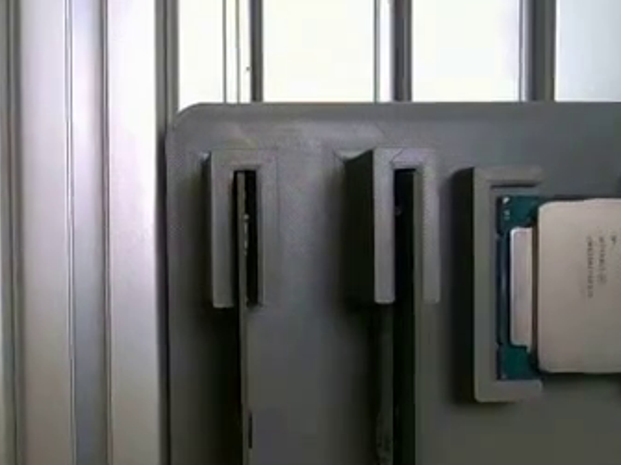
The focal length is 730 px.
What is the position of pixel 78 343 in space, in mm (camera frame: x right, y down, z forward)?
(-60, 29, 183)

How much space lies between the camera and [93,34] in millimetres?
190

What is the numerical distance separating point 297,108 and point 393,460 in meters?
0.090

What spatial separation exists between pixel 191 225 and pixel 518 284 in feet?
0.265

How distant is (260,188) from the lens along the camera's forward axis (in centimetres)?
16.2

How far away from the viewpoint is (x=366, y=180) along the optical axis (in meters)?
0.174

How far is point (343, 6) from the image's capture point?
0.658ft

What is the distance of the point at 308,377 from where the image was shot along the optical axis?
0.186 meters

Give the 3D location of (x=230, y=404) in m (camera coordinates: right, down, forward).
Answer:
(-0.020, 0.044, 0.184)

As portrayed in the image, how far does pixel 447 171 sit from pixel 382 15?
46 mm

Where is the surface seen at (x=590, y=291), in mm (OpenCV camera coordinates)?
(67, 15, 187)

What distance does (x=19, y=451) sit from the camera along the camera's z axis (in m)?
0.178

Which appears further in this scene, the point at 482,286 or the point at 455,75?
the point at 455,75

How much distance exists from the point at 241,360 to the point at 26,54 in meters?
0.096

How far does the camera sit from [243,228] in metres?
0.160

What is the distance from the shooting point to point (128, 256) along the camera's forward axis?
18.6 cm

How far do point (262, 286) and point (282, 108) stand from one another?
0.163 feet

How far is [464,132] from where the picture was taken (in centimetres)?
19.7

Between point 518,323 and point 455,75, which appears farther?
point 455,75

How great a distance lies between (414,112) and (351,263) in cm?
4.3
